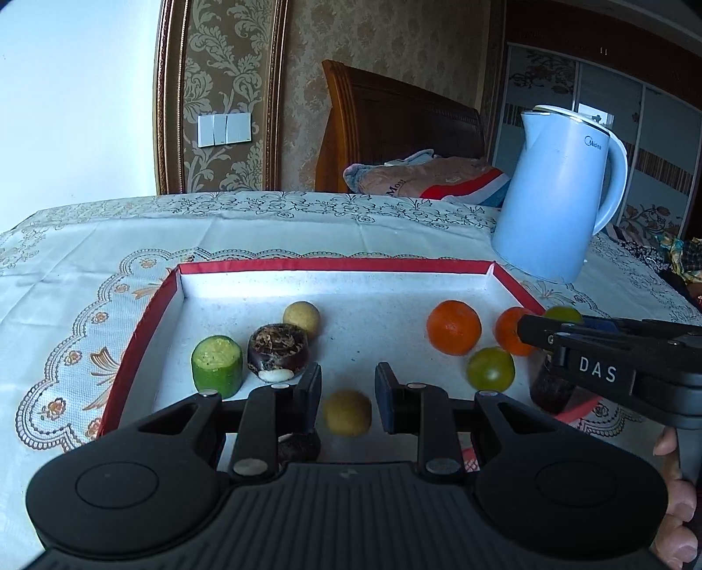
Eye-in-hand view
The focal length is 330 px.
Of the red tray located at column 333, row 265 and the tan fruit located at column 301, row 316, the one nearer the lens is the tan fruit.
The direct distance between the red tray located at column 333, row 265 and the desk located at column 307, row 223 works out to 17 cm.
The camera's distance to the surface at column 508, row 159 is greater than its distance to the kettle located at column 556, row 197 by 279 cm.
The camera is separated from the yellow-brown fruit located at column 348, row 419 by 17 cm.
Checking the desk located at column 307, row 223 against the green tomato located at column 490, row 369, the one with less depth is the green tomato.
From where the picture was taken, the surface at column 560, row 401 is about 19 cm away.
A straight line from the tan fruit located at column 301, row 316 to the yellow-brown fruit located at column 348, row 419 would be 9 cm long.
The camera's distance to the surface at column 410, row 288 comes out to 31 cm.
